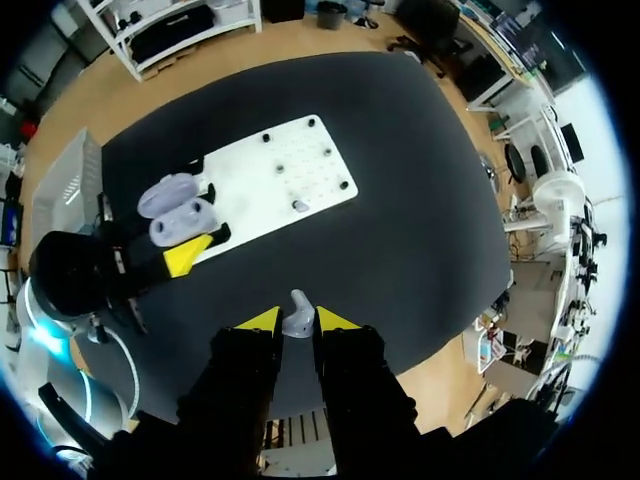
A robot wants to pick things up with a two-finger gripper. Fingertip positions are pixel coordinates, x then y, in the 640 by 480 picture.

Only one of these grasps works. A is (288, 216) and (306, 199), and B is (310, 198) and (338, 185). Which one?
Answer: A

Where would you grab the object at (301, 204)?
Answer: [[294, 221], [305, 199]]

